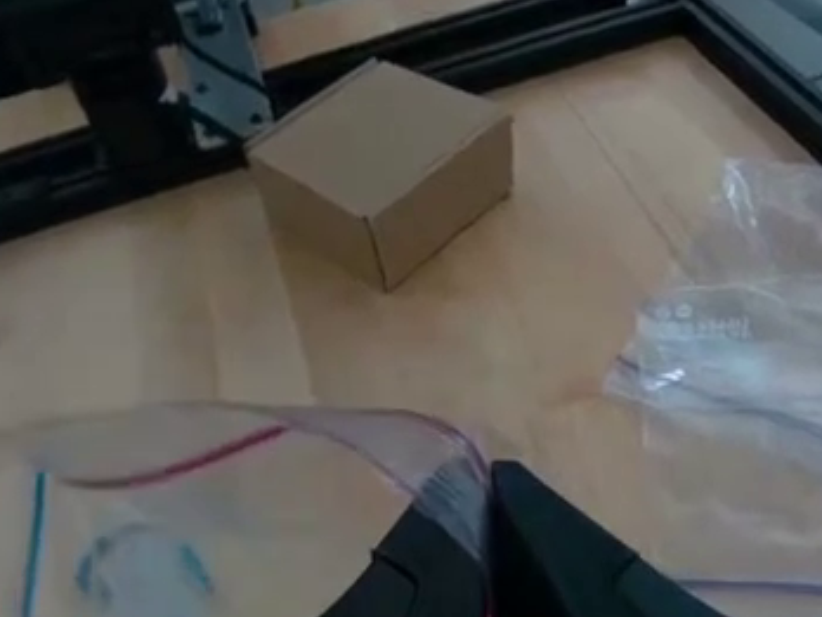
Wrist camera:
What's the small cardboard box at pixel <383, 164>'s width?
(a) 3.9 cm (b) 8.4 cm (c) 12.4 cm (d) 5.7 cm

(c) 12.4 cm

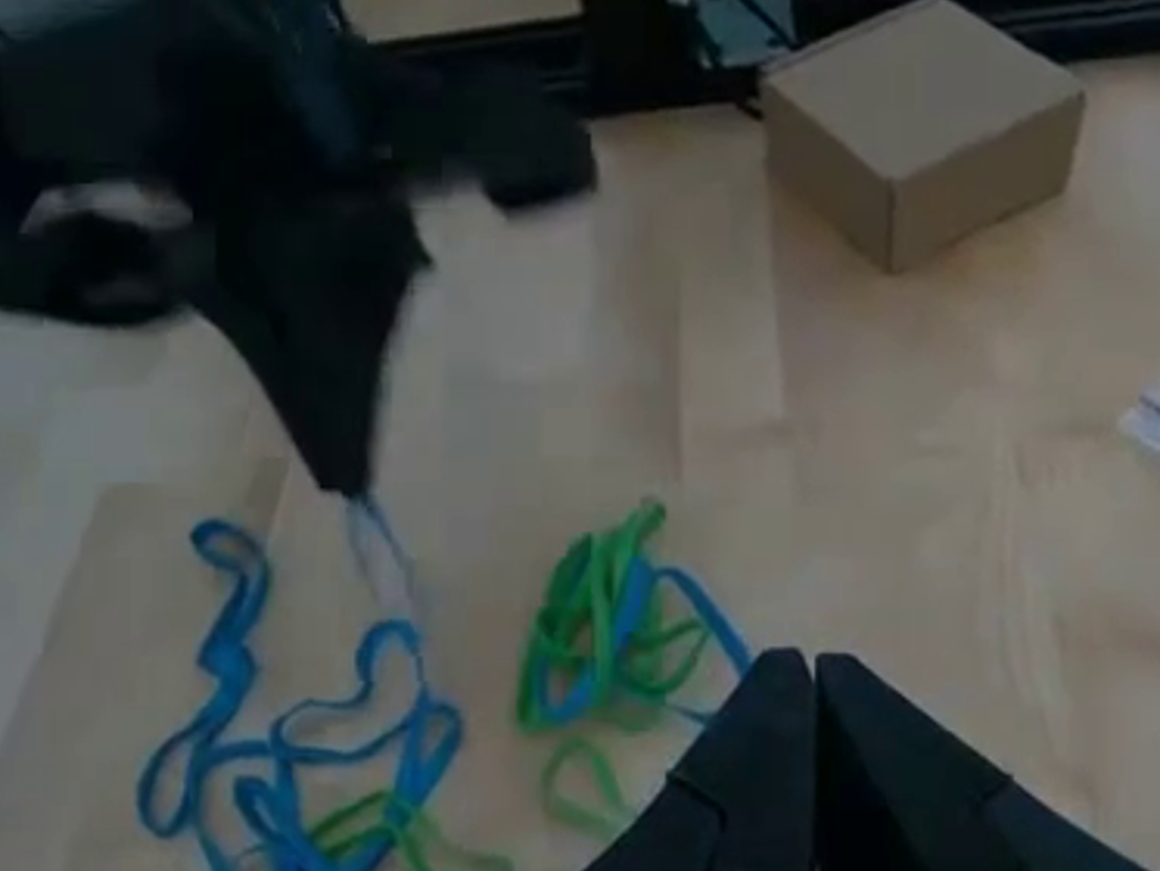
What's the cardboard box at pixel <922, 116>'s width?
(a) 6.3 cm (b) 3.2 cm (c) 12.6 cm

(c) 12.6 cm

